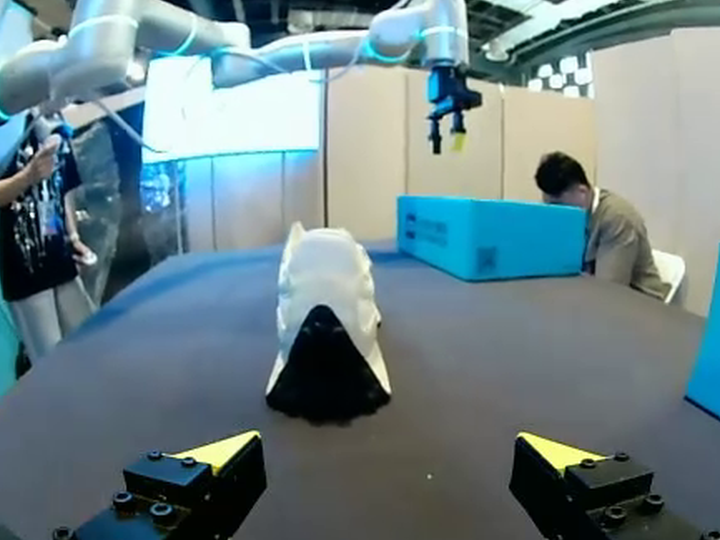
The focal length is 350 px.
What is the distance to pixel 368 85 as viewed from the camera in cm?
211.6

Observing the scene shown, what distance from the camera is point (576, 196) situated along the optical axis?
1.100 m

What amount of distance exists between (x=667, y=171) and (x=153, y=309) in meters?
1.981

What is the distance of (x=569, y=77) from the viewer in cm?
368.6

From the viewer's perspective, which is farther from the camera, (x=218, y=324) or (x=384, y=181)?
(x=384, y=181)

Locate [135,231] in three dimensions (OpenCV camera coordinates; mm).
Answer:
(-1517, -301, 2016)

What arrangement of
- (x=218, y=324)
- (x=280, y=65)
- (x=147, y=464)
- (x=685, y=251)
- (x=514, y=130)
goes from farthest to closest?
(x=514, y=130) > (x=685, y=251) > (x=280, y=65) > (x=218, y=324) > (x=147, y=464)

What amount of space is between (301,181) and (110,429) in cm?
198.0

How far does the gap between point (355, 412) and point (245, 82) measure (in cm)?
79.5

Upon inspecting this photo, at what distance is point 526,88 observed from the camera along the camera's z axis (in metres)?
2.339

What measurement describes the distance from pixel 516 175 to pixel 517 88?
74.6cm

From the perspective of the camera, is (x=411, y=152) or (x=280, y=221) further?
(x=411, y=152)

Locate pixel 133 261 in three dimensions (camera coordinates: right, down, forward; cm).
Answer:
(-153.3, -10.2, 202.3)

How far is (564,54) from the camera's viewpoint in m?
3.680

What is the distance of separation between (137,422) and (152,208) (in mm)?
2260

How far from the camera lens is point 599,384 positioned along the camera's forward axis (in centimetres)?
23.9

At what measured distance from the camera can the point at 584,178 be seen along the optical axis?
1098mm

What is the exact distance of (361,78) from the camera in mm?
2075

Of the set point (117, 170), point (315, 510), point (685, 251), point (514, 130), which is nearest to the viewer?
point (315, 510)

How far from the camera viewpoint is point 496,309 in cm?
43.7

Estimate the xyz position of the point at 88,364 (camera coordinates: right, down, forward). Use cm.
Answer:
(-30.0, 9.0, 28.8)

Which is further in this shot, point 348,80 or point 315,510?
point 348,80

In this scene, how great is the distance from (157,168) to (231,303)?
2046mm
